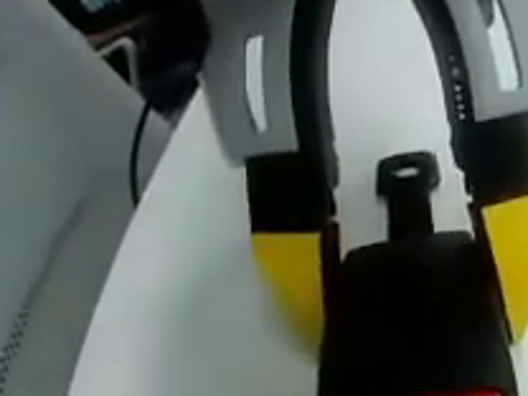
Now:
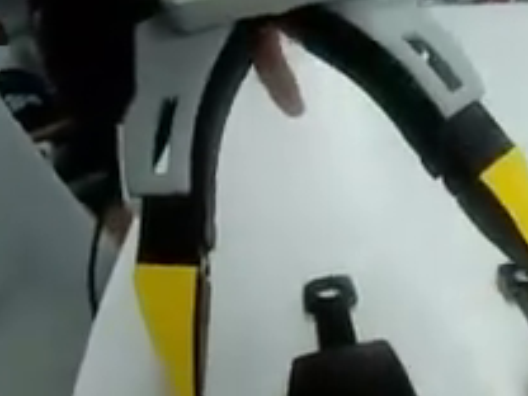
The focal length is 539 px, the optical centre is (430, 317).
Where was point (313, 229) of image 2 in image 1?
[397, 94]
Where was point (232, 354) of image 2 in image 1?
hidden
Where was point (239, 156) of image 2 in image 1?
hidden
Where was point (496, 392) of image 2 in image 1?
out of view
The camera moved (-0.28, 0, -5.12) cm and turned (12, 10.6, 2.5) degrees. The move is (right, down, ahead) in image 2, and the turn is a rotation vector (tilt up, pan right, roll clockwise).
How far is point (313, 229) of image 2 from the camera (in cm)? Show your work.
Same point in image 1: (397, 94)
Lens distortion: too large to triangulate
Estimated depth: about 36.5 cm
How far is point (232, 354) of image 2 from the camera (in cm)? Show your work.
Same point in image 1: hidden, so can't triangulate
Estimated depth: about 26.1 cm
